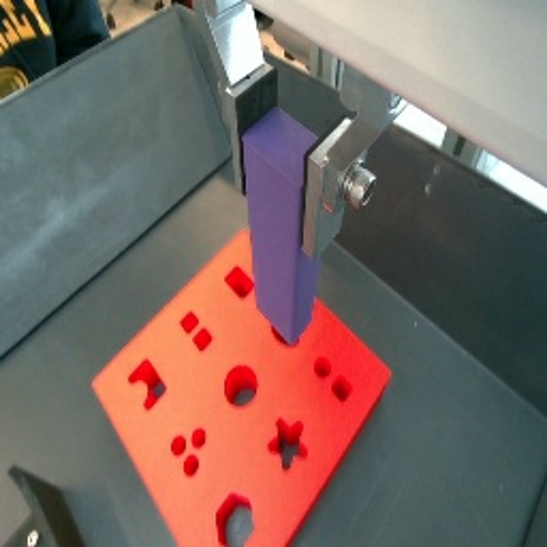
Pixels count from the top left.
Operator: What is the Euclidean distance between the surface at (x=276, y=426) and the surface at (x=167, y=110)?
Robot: 418 millimeters
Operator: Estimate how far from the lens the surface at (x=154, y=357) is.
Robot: 368 millimeters
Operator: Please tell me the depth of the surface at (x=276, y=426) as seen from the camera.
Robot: 332 millimeters
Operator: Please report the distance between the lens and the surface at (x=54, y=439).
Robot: 382 millimeters
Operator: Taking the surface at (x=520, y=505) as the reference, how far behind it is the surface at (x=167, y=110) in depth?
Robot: 218 millimeters
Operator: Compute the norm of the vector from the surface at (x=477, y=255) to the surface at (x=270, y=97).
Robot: 320 millimeters
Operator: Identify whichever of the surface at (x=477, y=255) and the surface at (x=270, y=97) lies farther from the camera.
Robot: the surface at (x=477, y=255)
